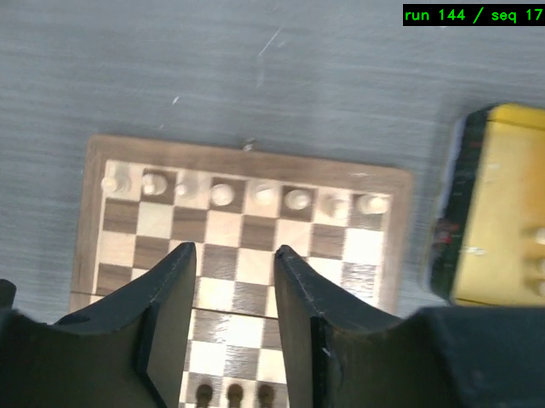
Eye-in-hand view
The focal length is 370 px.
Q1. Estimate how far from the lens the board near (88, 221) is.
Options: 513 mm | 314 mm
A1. 314 mm

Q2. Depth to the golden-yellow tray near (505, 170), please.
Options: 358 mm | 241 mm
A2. 358 mm

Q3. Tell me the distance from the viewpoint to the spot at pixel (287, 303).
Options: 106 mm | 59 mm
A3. 106 mm

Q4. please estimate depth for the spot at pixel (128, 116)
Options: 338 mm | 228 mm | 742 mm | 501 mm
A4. 338 mm

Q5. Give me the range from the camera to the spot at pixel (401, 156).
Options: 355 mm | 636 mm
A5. 355 mm

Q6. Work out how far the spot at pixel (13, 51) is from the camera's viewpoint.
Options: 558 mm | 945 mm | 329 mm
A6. 329 mm

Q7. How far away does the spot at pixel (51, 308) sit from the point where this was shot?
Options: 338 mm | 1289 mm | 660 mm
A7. 338 mm

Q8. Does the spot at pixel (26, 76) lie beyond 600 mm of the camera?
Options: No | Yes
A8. No

